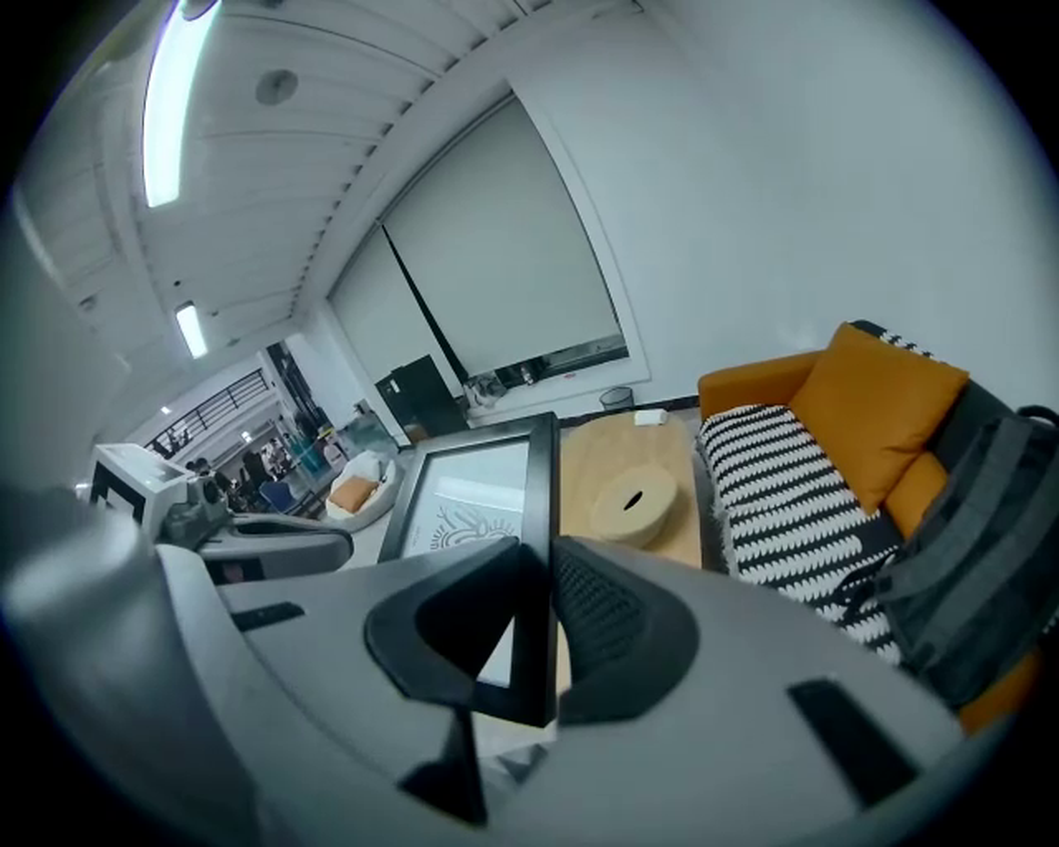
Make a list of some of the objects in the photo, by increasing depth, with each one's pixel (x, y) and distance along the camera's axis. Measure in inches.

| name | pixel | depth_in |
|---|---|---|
| round beige box | [634, 507] | 20.2 |
| small white box | [656, 416] | 34.2 |
| trash bin | [616, 399] | 64.5 |
| window blind | [490, 237] | 65.8 |
| orange cushion | [354, 492] | 82.6 |
| white beanbag chair | [368, 465] | 93.7 |
| window blind | [383, 323] | 103.9 |

